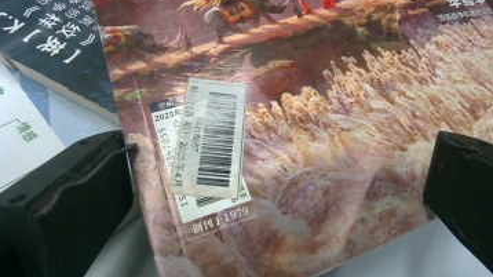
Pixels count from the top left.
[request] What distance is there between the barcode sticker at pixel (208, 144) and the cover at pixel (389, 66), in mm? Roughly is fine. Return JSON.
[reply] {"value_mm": 68}
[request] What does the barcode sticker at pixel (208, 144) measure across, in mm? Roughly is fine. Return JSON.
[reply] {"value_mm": 17}
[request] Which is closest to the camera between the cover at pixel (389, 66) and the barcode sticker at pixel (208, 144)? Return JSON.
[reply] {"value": "barcode sticker"}
